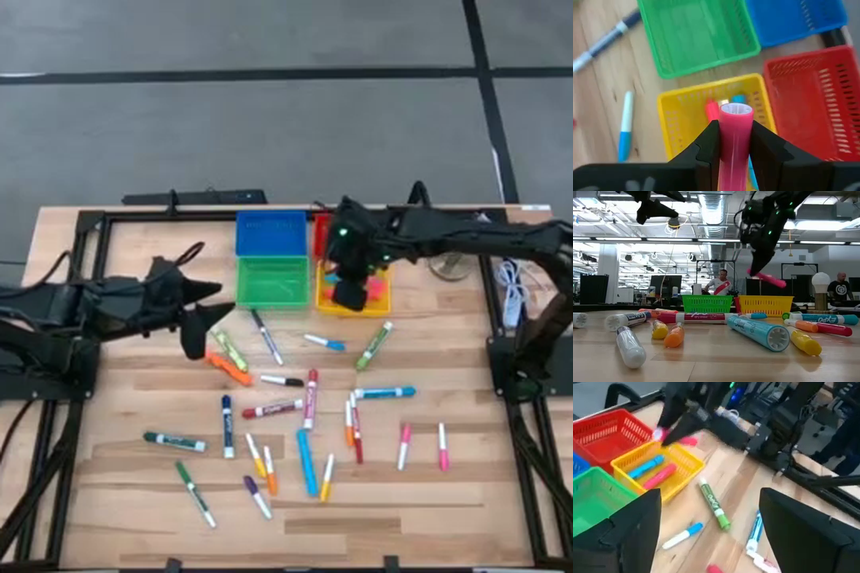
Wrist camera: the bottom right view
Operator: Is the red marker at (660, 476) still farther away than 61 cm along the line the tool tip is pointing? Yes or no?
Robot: no
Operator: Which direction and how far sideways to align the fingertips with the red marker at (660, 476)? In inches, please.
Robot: 2.8 in left
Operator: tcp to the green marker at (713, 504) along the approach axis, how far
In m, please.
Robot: 0.312 m
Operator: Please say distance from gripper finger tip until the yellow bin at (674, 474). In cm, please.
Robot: 40.2 cm
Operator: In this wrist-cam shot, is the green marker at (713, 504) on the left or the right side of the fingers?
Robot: right
